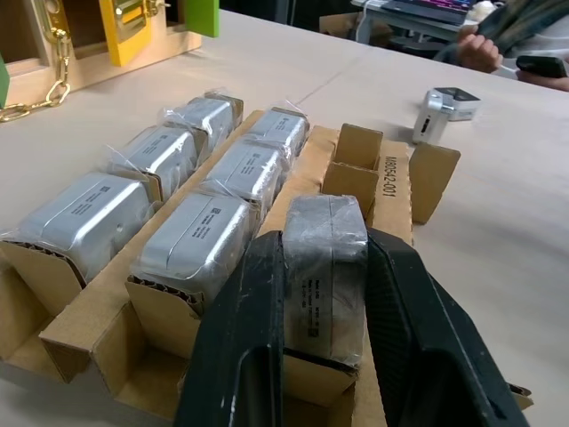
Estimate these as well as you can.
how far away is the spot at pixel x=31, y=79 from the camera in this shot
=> Approx. 265 mm
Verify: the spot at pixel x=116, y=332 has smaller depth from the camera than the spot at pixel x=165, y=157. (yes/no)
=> Yes
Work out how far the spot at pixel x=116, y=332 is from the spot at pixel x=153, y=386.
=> Approx. 27 mm
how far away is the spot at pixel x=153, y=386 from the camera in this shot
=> Approx. 121 mm
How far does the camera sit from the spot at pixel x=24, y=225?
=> Approx. 113 mm
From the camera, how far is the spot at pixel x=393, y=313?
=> Approx. 67 mm
